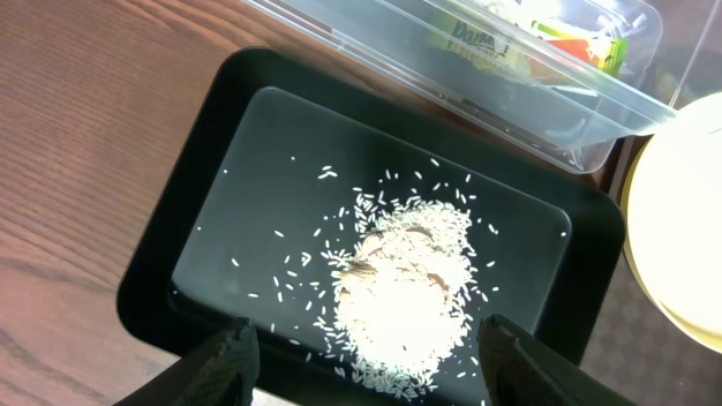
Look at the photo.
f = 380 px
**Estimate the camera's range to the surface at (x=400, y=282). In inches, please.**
10.1 in

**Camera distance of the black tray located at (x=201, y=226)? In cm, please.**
25.6 cm

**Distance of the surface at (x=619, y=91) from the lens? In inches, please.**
6.7 in

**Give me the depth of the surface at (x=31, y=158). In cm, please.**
25.7 cm

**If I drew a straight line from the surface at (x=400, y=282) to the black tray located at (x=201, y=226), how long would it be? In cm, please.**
14.1 cm

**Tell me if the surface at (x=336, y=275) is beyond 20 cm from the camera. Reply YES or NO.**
YES

